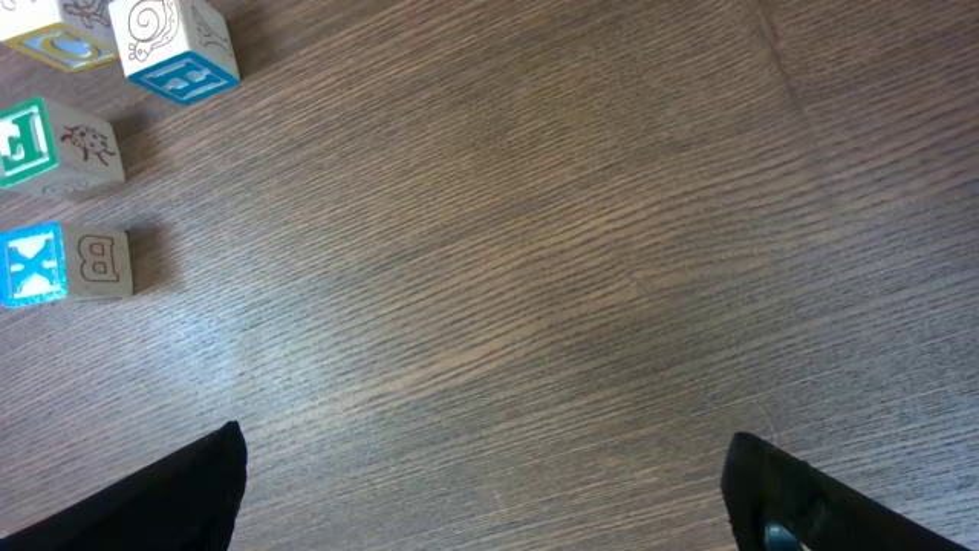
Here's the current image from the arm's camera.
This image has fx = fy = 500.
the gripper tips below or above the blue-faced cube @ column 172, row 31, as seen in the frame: below
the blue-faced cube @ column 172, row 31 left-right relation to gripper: left
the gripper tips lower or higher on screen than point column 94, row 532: higher
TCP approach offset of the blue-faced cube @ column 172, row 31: 5 inches
